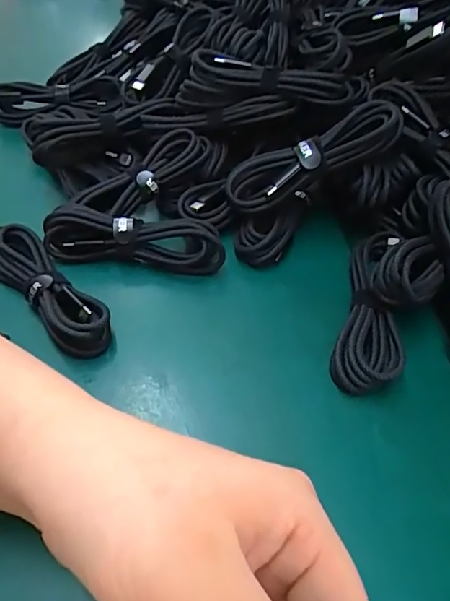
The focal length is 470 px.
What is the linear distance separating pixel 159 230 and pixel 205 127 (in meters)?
0.096

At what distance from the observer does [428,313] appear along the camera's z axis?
27.7cm

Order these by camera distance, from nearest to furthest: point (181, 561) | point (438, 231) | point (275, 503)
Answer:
1. point (181, 561)
2. point (275, 503)
3. point (438, 231)

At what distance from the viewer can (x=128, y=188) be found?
1.035ft

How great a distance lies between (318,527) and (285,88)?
29.0cm

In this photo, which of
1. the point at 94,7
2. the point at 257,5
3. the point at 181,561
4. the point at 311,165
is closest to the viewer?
the point at 181,561

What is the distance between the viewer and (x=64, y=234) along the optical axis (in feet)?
0.983

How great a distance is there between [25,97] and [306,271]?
283mm

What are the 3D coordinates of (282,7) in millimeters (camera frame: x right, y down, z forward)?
(47, -242, 387)

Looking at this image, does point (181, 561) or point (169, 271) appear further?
point (169, 271)

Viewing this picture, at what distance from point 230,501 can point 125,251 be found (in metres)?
0.208

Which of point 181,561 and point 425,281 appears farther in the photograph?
point 425,281

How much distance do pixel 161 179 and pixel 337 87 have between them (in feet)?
0.453

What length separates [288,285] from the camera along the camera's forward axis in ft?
1.000

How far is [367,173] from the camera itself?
0.289 metres

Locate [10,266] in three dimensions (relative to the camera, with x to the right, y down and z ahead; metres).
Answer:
(-0.132, -0.021, 0.287)

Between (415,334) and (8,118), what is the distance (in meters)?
0.370

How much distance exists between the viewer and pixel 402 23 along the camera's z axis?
338 mm

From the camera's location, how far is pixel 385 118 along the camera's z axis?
0.283 m

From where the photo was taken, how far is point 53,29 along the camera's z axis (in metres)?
0.702

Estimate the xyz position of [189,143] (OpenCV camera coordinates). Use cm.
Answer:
(-2.5, -11.0, 33.0)

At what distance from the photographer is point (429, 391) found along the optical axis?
259mm
